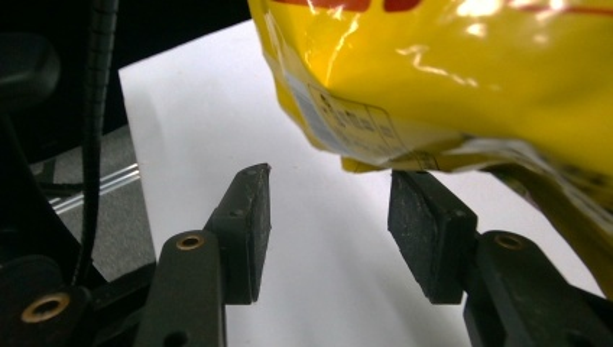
The distance between the lens and point <100, 239> is 1011 mm.
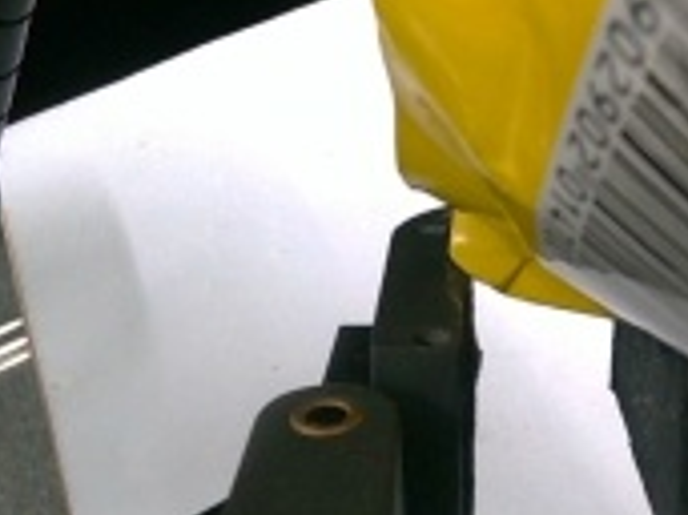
The distance between the lens and point <432, 344> is 84 mm.
